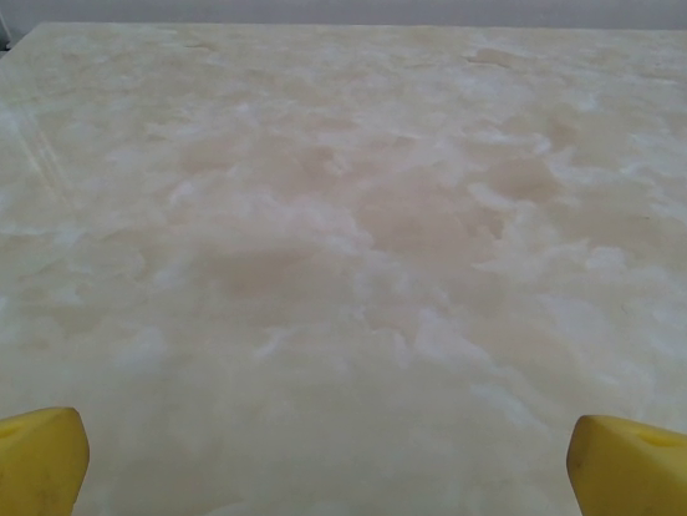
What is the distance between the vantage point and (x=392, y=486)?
0.510 ft

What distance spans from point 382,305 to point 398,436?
0.056 m

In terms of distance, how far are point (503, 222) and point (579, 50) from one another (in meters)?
0.219

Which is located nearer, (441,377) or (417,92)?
(441,377)

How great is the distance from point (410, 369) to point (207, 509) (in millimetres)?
84

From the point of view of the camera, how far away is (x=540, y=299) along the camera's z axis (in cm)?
20.9

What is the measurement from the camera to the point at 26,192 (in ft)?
0.820

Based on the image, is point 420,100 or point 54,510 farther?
point 420,100

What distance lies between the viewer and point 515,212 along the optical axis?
246 mm

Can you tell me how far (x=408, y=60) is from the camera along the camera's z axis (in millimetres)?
359

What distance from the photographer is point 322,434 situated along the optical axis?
0.547ft

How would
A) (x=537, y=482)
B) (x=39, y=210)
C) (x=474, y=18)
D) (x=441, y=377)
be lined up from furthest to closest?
(x=474, y=18), (x=39, y=210), (x=441, y=377), (x=537, y=482)

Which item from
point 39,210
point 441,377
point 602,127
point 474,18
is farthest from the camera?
point 474,18

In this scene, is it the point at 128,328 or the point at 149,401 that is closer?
the point at 149,401

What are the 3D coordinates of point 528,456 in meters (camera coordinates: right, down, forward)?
(0.061, 0.066, 0.163)

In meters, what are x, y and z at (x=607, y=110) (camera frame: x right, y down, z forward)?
(0.168, -0.093, 0.315)

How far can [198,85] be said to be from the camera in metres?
0.330

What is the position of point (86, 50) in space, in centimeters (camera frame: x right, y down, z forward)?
(-19.7, -15.9, 36.5)

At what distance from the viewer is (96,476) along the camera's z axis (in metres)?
0.154

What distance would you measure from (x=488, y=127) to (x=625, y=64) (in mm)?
145

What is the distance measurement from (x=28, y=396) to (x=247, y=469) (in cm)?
8.7

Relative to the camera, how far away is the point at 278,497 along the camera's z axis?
0.499 feet

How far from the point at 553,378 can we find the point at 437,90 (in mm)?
214
